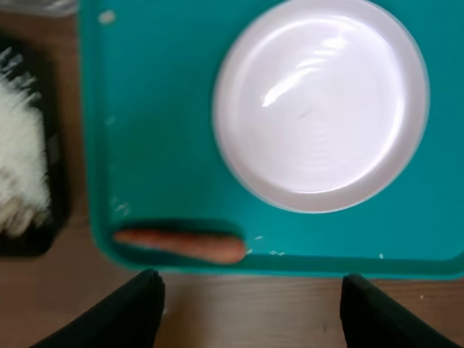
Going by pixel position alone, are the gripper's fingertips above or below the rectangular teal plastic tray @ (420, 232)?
below

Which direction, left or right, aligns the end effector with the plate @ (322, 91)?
right

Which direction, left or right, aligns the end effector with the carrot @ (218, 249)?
left

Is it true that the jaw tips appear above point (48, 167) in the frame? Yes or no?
no

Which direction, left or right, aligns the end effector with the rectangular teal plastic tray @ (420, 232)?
right

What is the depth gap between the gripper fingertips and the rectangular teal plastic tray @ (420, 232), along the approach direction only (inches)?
~8.1 inches

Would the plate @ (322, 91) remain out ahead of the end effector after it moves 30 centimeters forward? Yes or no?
no

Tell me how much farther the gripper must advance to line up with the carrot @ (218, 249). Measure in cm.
~16.6 centimeters

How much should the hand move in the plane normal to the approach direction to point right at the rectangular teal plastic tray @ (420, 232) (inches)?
right 7.1 inches; down 5.2 inches

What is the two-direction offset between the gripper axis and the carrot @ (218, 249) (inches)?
left 1.3 inches; down 4.8 inches

